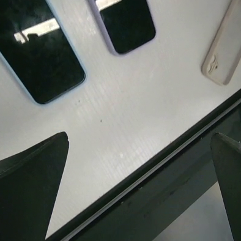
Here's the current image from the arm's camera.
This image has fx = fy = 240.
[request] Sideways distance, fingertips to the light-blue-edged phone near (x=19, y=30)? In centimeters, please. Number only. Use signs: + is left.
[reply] +12.9
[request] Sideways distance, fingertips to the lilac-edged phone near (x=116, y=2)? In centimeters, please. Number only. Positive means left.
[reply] +3.1
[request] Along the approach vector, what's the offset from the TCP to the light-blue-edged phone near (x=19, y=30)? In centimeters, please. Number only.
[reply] 14.5
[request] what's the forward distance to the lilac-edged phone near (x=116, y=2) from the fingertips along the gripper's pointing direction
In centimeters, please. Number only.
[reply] 21.3
